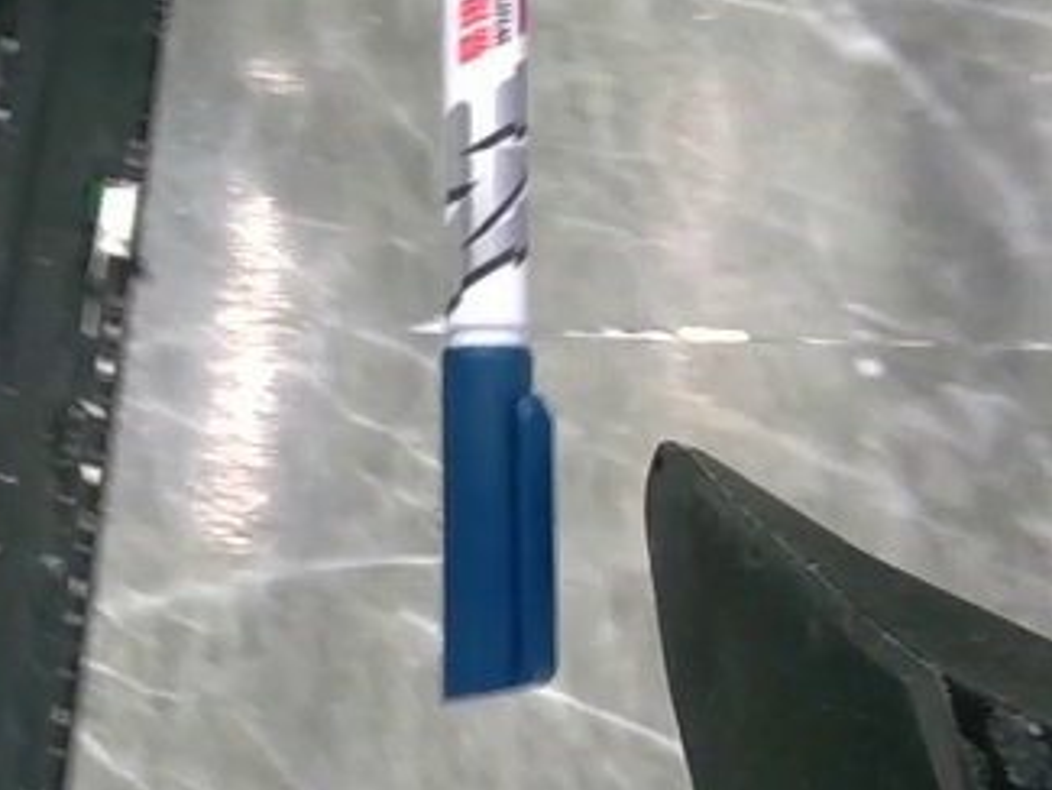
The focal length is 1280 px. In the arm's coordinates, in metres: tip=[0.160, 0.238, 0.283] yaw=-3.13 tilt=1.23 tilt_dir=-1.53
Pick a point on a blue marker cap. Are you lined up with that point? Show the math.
Blue marker cap: pixel (500, 425)
Spot straight below the gripper: (426, 679)
Gap right in the picture ≈ 0.022 m
Gap up in the picture ≈ 0.005 m
Picture right, in the arm's axes = (cos(yaw), sin(yaw)) = (cos(-3.13), sin(-3.13)) = (-1.000, -0.012)
Picture up, in the arm's axes = (-sin(yaw), cos(yaw)) = (0.012, -1.000)
Move = gap right * picture right + gap up * picture up = 0.022 * (-1.000, -0.012) + 0.005 * (0.012, -1.000) = (-0.022, -0.005) m
Goal = tip + move = (0.160, 0.238) + (-0.022, -0.005) = (0.138, 0.233) m
Distance to move = sqrt((-0.022)^2 + (-0.005)^2) = 0.023 m
Lined up (within 0.02 m)? 0.023 >= 0.02, so no
